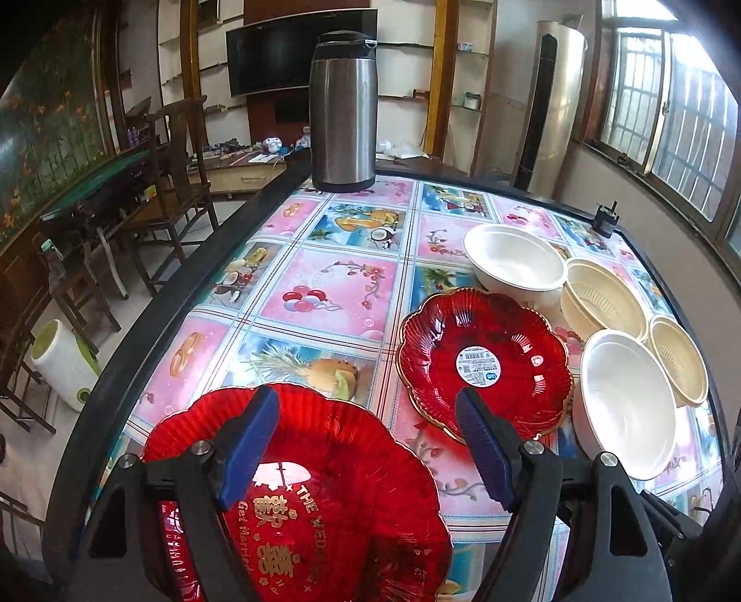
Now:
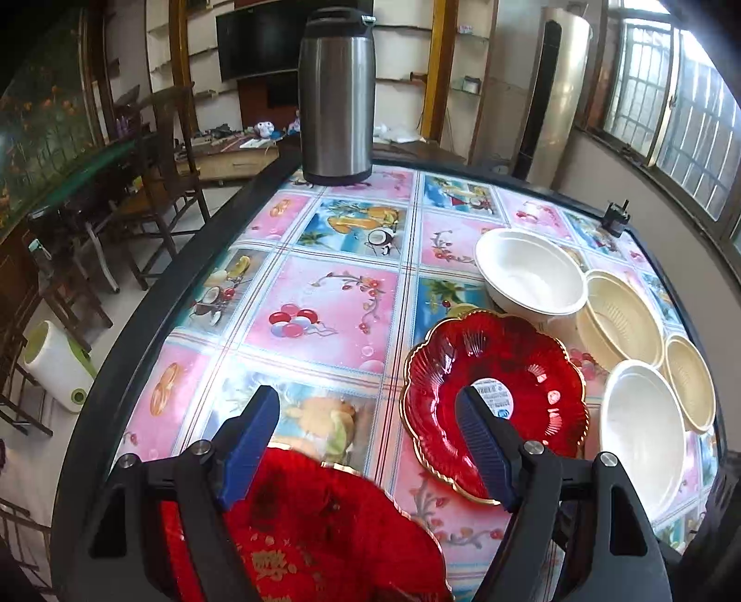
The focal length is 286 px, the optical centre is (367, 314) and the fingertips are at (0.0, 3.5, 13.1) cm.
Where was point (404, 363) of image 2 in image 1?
[400, 331]
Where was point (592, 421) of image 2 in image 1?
[577, 388]
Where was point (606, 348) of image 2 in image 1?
[589, 324]
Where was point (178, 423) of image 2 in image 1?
[195, 383]
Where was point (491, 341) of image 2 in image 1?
[478, 314]
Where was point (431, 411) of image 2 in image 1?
[424, 370]
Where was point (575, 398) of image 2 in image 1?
[558, 363]
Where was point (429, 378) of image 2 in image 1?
[421, 341]
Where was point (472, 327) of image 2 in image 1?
[460, 302]
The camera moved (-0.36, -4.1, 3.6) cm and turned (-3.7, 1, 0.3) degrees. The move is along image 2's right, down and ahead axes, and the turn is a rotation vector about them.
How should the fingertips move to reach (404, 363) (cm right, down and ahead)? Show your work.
Match in image 1: (400, 331)
Lens distortion: small
With the camera's turn undone = (400, 331) rotated by (3.7, -1, -0.3) degrees = (395, 312)
Disparity in y = 312 − 363 = -51 px
Pixels from centre = 312 − 314 = -2 px
Depth = (focal length × move down − pixels from centre × move ahead) / disparity = (286 × (-4.1) − (-2) × 3.6) / (-51) = (-1172.6 − (-7.2)) / (-51) = -1165.4 / (-51) = 22.9 cm
Right of the camera = (x − centre x) × depth / focal length = (404 − 367) × 22.9 / 286 = 3.0 cm
Down from the camera = (y − centre y) × depth / focal length = (363 − 314) × 22.9 / 286 = 3.9 cm
From the fingertips = (right, down, depth) − fingertips = (3.0, 3.9, 22.9) − (0.0, 3.5, 13.1) = (3.0, 0.4, 9.8) cm
Would the fingertips close on that exact spot? no
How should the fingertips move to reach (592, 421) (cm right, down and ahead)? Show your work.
Match in image 1: (577, 388)
Lens distortion: too large to triangulate
Depth ≈ 19.1 cm
Right of the camera ≈ 20.9 cm
Down from the camera ≈ 10.0 cm
From the fingertips = (right, down, depth) − fingertips = (20.9, 10.0, 19.1) − (0.0, 3.5, 13.1) = (20.9, 6.5, 6.0) cm
Would the fingertips close on that exact spot? no
